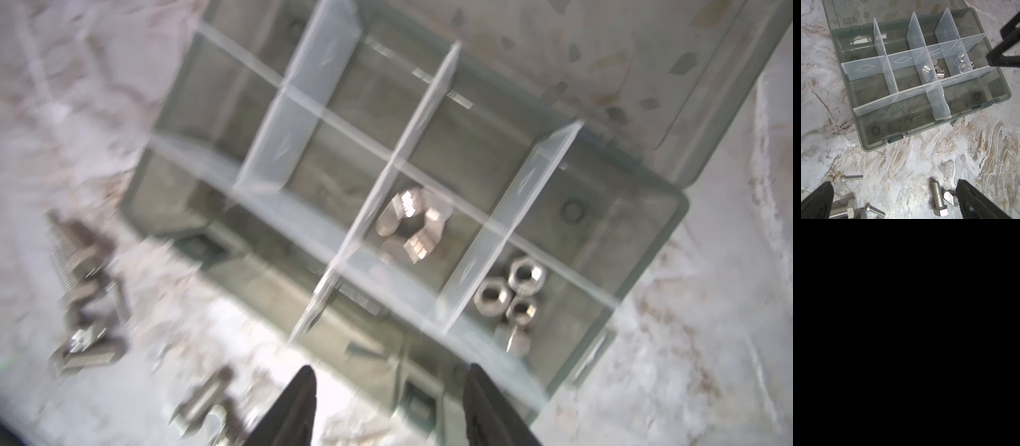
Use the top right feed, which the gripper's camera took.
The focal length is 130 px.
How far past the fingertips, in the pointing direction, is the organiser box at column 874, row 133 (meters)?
0.139 m

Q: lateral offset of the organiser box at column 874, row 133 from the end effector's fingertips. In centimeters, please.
Left 3.9 cm

